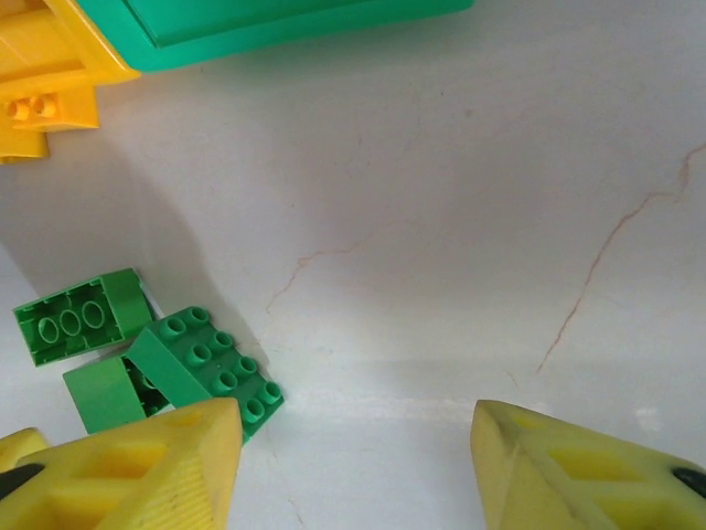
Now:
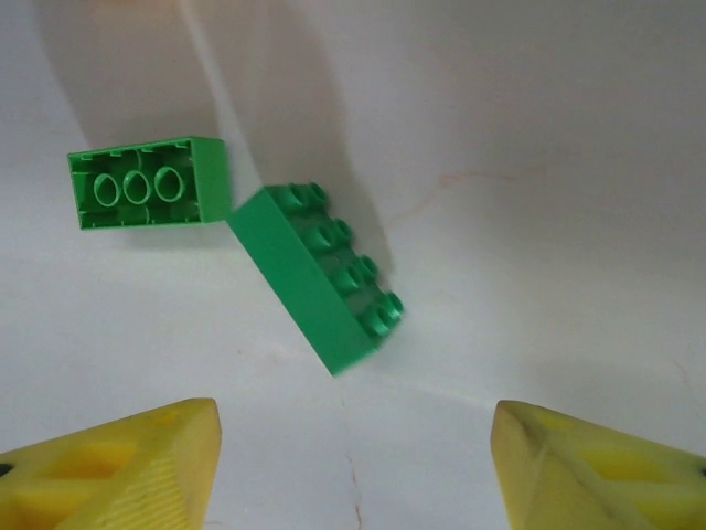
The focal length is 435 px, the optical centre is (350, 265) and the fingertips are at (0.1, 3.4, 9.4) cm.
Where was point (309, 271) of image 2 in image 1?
[191, 385]
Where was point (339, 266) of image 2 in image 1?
[214, 376]
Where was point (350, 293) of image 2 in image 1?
[227, 394]
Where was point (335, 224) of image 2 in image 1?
[214, 337]
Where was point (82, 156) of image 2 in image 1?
[24, 308]
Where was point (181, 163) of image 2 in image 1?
[100, 296]
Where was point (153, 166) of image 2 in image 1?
[80, 302]
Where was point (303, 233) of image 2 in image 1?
[183, 355]
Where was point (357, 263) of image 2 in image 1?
[235, 366]
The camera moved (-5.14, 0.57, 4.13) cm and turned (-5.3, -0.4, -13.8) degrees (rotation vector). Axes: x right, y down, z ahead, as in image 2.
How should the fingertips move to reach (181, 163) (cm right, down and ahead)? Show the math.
In image 1: (100, 296)
Lens distortion: small
With the camera's turn undone = (100, 296) rotated by (5.3, 0.4, 13.8) degrees = (108, 196)
Disparity in x = 108 − 181 = -73 px
Pixels from centre = 108 − 350 = -242 px
Depth = (focal length × move right − pixels from centre × move ahead) / disparity = (435 × (-5.14) − (-242) × 4.13) / (-73) = (-2235.9 − (-999.46)) / (-73) = -1236.44 / (-73) = 16.9 cm
Right of the camera = (x − centre x) × depth / focal length = (181 − 350) × 16.9 / 435 = -6.6 cm
Down from the camera = (y − centre y) × depth / focal length = (163 − 265) × 16.9 / 435 = -4.0 cm
Offset = (right, down, depth) − fingertips = (-6.6, -4.0, 16.9) − (0.1, 3.4, 9.4) = (-6.7, -7.4, 7.5) cm
Between the fingers? no
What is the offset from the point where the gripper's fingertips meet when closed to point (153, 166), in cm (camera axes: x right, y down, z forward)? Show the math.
In image 1: (80, 302)
Lens distortion: small
With the camera's turn undone = (80, 302) rotated by (5.3, 0.4, 13.8) degrees = (87, 197)
Disparity in x = 87 − 153 = -66 px
Pixels from centre = 87 − 350 = -263 px
Depth = (focal length × move right − pixels from centre × move ahead) / disparity = (435 × (-5.14) − (-263) × 4.13) / (-66) = (-2235.9 − (-1086.19)) / (-66) = -1149.71 / (-66) = 17.4 cm
Right of the camera = (x − centre x) × depth / focal length = (153 − 350) × 17.4 / 435 = -7.9 cm
Down from the camera = (y − centre y) × depth / focal length = (166 − 265) × 17.4 / 435 = -4.0 cm
Offset = (right, down, depth) − fingertips = (-7.9, -4.0, 17.4) − (0.1, 3.4, 9.4) = (-8.0, -7.4, 8.0) cm
Between the fingers? no
